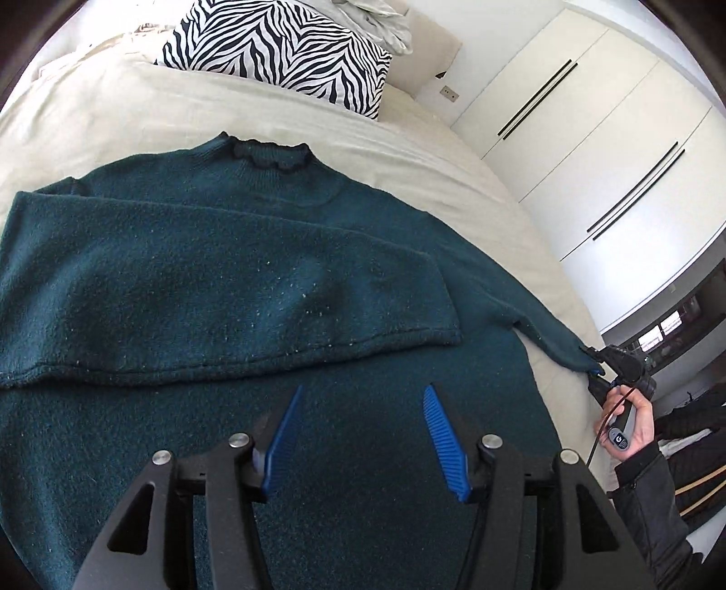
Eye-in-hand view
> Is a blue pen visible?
no
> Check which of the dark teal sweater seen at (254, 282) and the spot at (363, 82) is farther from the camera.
the spot at (363, 82)
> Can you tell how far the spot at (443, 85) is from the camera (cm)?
152.6 centimeters
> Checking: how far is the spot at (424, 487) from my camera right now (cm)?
14.6 centimeters
